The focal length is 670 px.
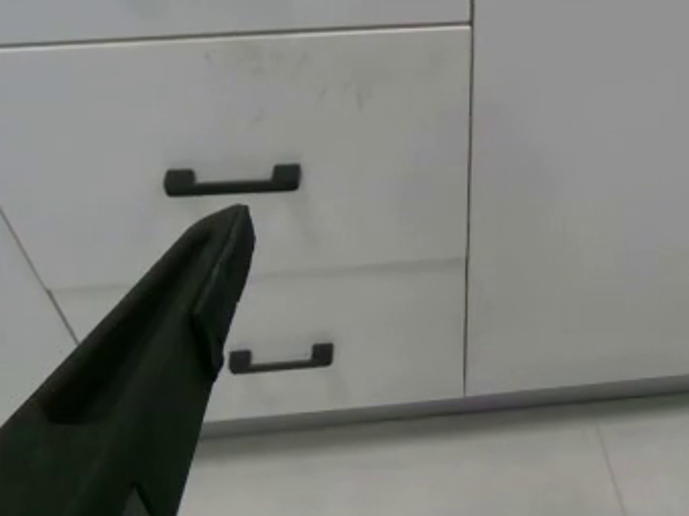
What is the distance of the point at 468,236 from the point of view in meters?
0.585

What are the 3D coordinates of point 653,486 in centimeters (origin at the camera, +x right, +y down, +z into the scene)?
(36.2, 27.1, 73.0)

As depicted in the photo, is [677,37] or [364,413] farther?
[364,413]

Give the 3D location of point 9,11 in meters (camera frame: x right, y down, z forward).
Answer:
(-0.214, -0.160, 0.473)

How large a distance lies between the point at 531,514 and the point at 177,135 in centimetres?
55.1

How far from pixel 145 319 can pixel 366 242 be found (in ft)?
1.589

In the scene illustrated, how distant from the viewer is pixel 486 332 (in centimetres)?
66.4

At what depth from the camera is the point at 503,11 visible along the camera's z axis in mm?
453

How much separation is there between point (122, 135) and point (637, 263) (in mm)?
459

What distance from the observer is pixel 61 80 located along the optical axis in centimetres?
49.7

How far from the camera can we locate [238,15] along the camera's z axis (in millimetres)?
466

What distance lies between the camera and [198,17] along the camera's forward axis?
46.8cm

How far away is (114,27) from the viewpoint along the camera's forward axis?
47.5 centimetres

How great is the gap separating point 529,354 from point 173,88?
43.2 centimetres

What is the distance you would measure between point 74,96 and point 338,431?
0.499m

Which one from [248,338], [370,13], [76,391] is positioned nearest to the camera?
[76,391]

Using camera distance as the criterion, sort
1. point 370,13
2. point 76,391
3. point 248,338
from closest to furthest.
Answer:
point 76,391, point 370,13, point 248,338

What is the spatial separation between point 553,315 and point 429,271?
0.481 feet

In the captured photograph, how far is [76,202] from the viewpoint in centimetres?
56.2

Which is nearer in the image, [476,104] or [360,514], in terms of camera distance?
[476,104]

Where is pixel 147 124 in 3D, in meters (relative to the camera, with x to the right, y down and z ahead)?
(-0.141, -0.098, 0.518)

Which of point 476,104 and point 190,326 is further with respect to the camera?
point 476,104

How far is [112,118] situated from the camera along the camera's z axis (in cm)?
51.5
